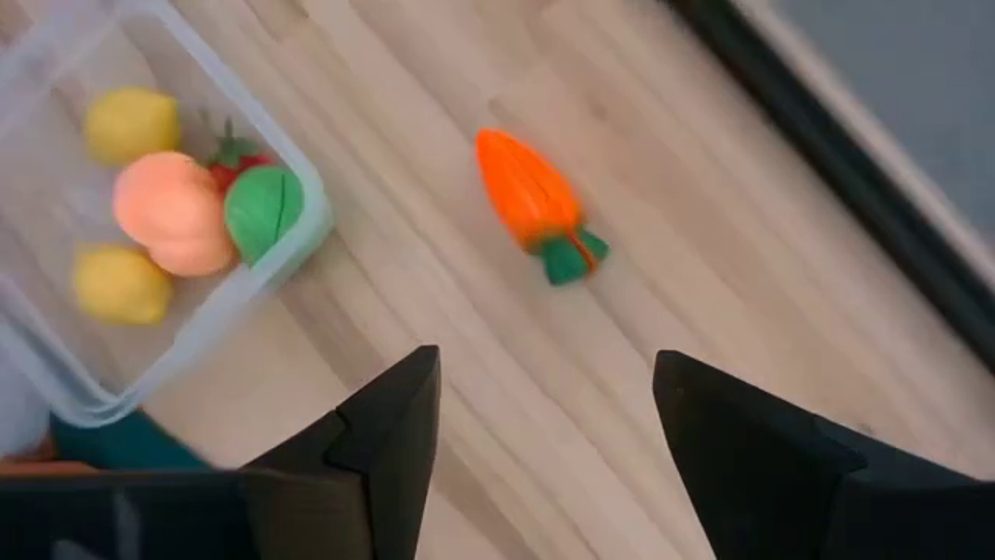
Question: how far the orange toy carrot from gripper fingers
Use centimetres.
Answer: 15.6cm

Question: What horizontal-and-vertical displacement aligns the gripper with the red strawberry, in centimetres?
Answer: Left: 15.0cm, up: 2.5cm

